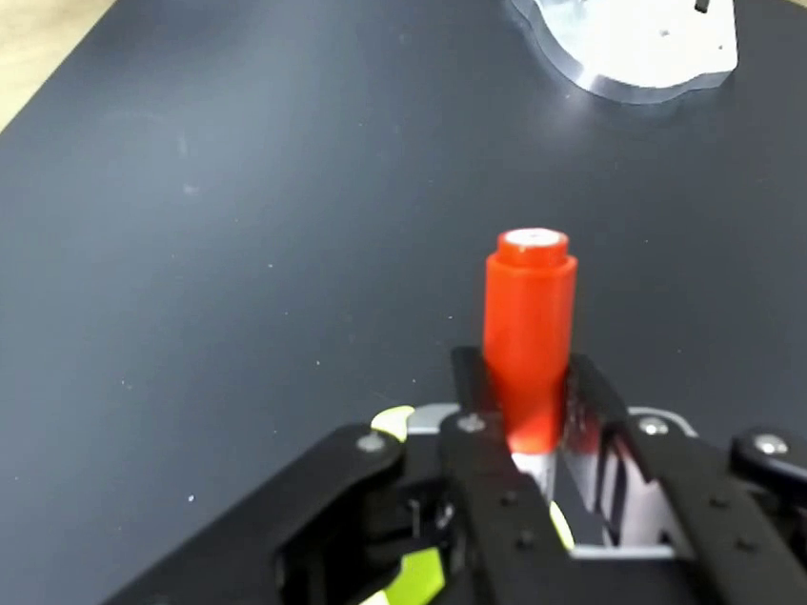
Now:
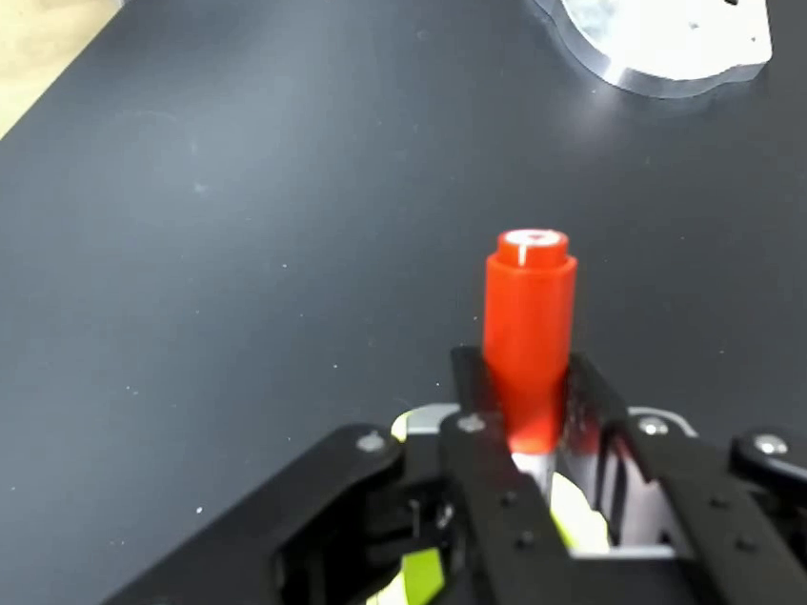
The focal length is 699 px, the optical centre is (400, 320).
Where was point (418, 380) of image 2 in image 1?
[399, 377]
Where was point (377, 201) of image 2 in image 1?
[359, 203]
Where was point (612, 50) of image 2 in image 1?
[584, 56]
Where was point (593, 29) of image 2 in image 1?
[567, 35]
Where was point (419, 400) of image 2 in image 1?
[404, 398]
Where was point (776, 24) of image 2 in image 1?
[743, 32]
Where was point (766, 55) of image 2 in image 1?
[732, 63]
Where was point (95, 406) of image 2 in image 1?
[92, 399]
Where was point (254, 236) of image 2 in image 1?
[242, 237]
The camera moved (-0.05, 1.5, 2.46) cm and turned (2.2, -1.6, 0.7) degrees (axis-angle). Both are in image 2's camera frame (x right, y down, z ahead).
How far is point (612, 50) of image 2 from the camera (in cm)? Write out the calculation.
Match in image 1: (584, 56)
Lens distortion: small
With the camera's turn undone = (584, 56) rotated by (-2.2, 1.6, -0.7) degrees = (599, 82)
Disparity in y = 82 - 50 = 32 px
Pixels from centre = 82 - 320 = -238 px
Depth = (focal length * move down - pixels from centre * move ahead) / disparity = (699 * 1.5 - (-238) * 2.46) / 32 = (1048.5 - (-585.48)) / 32 = 1633.98 / 32 = 51.1 cm
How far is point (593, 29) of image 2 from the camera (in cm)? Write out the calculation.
Match in image 1: (567, 35)
Lens distortion: small
With the camera's turn undone = (567, 35) rotated by (-2.2, 1.6, -0.7) degrees = (582, 62)
Disparity in y = 62 - 29 = 33 px
Pixels from centre = 62 - 320 = -258 px
Depth = (focal length * move down - pixels from centre * move ahead) / disparity = (699 * 1.5 - (-258) * 2.46) / 33 = (1048.5 - (-634.68)) / 33 = 1683.18 / 33 = 51.0 cm
